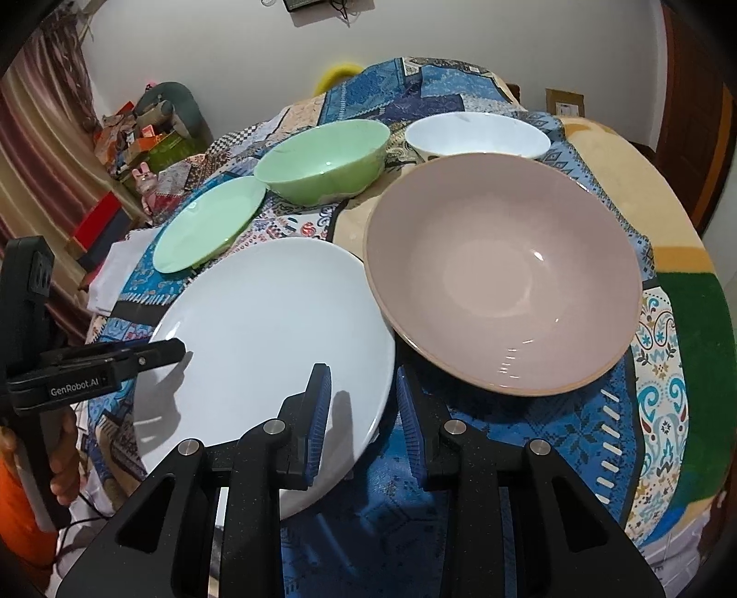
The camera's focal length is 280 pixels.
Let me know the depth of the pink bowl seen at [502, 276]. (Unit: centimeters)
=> roughly 17.0 cm
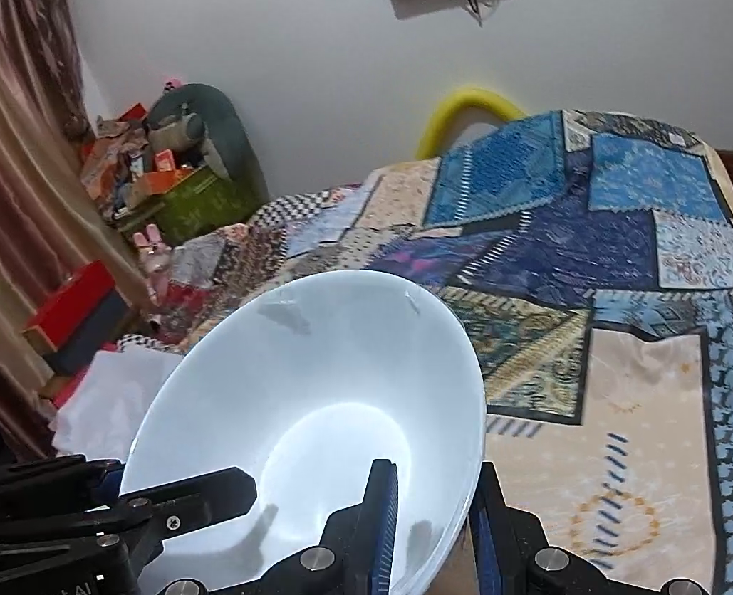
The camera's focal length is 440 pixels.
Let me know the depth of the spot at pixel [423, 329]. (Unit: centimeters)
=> roughly 14.3 cm
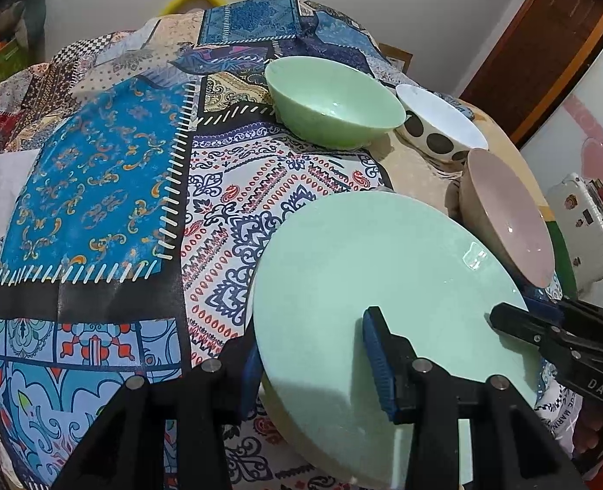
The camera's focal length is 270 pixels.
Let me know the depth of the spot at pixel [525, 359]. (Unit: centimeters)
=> roughly 11.8 cm
